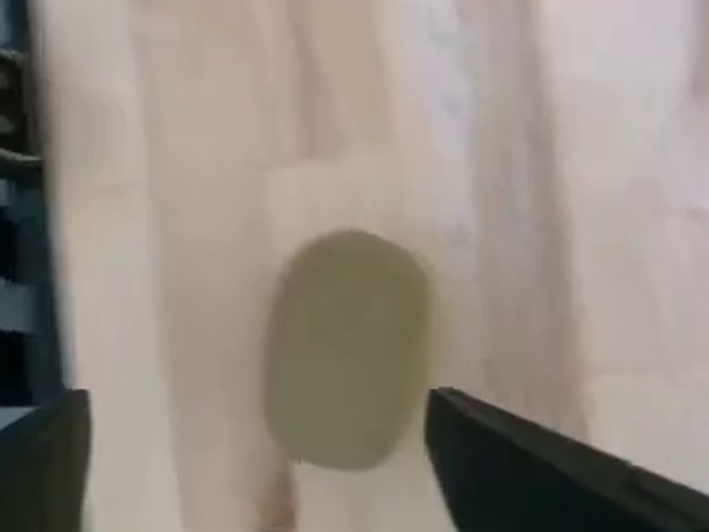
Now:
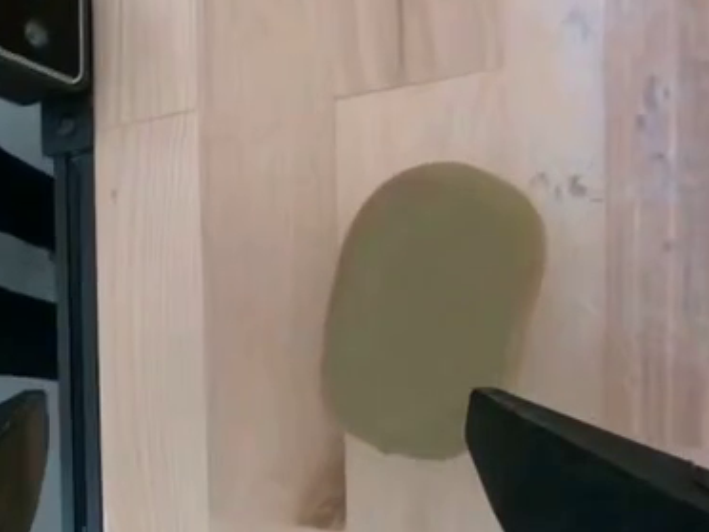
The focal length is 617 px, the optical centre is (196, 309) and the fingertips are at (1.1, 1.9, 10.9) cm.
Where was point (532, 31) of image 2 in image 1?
[415, 116]
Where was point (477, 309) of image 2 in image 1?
[383, 349]
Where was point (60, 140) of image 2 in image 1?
[22, 207]
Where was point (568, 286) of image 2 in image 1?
[455, 319]
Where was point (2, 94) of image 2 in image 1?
out of view
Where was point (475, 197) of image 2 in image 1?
[378, 258]
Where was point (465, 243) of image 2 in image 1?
[370, 298]
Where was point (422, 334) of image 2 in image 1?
[342, 370]
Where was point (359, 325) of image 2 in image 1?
[291, 366]
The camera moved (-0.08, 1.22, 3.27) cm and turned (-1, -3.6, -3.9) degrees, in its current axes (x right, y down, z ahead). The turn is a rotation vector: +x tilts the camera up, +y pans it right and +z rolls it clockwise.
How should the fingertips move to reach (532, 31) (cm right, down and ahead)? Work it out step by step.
In image 1: (415, 116)
Lens distortion: small
Corrected for the turn = (415, 116) rotated by (1, 3.6, 3.9) degrees = (475, 116)
Disparity in y = 116 - 31 = 85 px
Pixels from centre = 116 - 309 = -193 px
Depth = (focal length · move down - pixels from centre · move ahead) / disparity = (617 · 1.22 - (-193) · 3.27) / 85 = (752.74 - (-631.11)) / 85 = 1383.85 / 85 = 16.3 cm
Right of the camera = (x - centre x) · depth / focal length = (532 - 196) · 16.3 / 617 = 8.9 cm
Down from the camera = (y - centre y) · depth / focal length = (31 - 309) · 16.3 / 617 = -7.3 cm
From the fingertips = (right, down, depth) - fingertips = (8.9, -7.3, 16.3) - (1.1, 1.9, 10.9) = (7.8, -9.2, 5.4) cm
Between the fingers? no
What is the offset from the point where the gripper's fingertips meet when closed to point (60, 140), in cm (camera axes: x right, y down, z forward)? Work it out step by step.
In image 1: (22, 207)
Lens distortion: small
Corrected for the turn = (22, 207) rotated by (1, 3.6, 3.9) degrees = (70, 187)
Disparity in y = 187 - 140 = 47 px
Pixels from centre = 187 - 309 = -122 px
Depth = (focal length · move down - pixels from centre · move ahead) / disparity = (617 · 1.22 - (-122) · 3.27) / 47 = (752.74 - (-398.94)) / 47 = 1151.68 / 47 = 24.5 cm
Right of the camera = (x - centre x) · depth / focal length = (60 - 196) · 24.5 / 617 = -5.4 cm
Down from the camera = (y - centre y) · depth / focal length = (140 - 309) · 24.5 / 617 = -6.7 cm
From the fingertips = (right, down, depth) - fingertips = (-5.4, -6.7, 24.5) - (1.1, 1.9, 10.9) = (-6.5, -8.6, 13.6) cm
Between the fingers? no
